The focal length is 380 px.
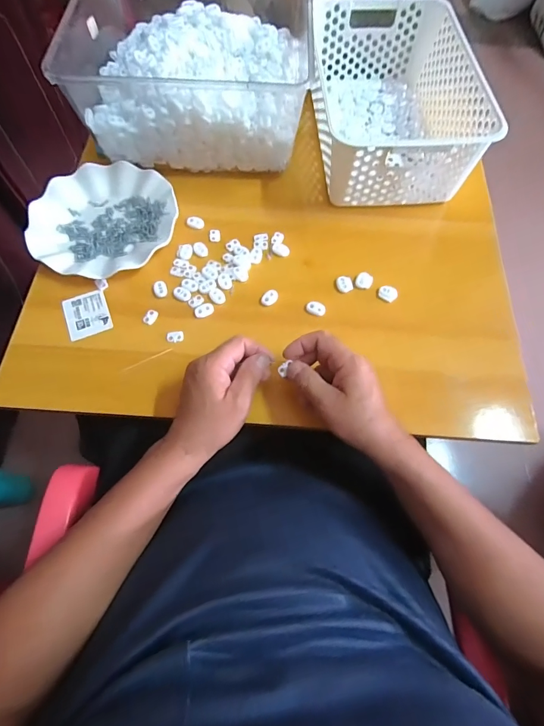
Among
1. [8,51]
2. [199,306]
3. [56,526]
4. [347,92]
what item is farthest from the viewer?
[8,51]

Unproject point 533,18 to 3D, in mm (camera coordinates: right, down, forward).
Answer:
(1045, -1375, 1482)

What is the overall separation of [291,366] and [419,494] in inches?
6.47

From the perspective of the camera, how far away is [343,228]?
1.723 ft

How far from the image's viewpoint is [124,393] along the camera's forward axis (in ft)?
1.40

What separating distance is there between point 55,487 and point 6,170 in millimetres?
689

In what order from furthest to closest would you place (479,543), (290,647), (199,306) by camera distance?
(199,306), (479,543), (290,647)

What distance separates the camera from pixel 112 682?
0.761 feet

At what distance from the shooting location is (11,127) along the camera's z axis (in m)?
0.75

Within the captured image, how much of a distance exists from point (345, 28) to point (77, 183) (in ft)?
1.50

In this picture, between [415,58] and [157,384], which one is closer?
[157,384]

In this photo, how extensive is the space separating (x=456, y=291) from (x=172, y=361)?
390 millimetres

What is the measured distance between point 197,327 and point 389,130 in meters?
0.43

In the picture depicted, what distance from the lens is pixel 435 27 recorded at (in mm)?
552

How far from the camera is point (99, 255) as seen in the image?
1.598 ft

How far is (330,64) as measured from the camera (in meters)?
0.60

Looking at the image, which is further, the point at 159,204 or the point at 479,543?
the point at 159,204

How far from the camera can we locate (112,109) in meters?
0.50

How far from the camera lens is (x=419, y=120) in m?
0.59

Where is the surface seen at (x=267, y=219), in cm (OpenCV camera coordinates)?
(-0.6, -19.7, 52.2)

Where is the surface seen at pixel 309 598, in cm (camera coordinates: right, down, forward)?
(2.6, 15.9, 26.5)

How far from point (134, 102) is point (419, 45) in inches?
17.52

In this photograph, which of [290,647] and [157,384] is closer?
[290,647]
